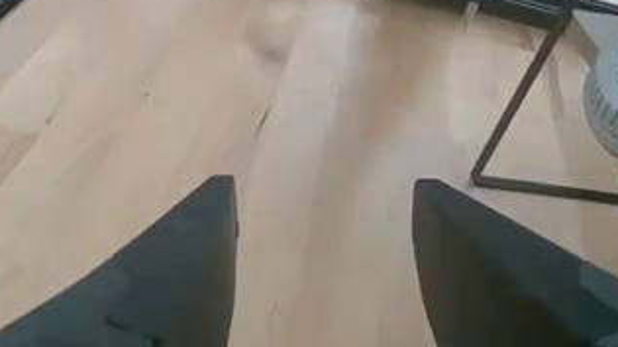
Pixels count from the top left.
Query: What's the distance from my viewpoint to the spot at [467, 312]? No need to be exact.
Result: 0.09 m
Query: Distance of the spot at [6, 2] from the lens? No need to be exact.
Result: 0.50 m
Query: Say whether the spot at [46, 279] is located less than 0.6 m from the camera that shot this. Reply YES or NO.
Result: YES
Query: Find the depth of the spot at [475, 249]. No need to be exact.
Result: 0.08 m
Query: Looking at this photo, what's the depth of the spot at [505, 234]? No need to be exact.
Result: 0.09 m
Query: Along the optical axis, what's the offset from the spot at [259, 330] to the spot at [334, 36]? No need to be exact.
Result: 0.24 m
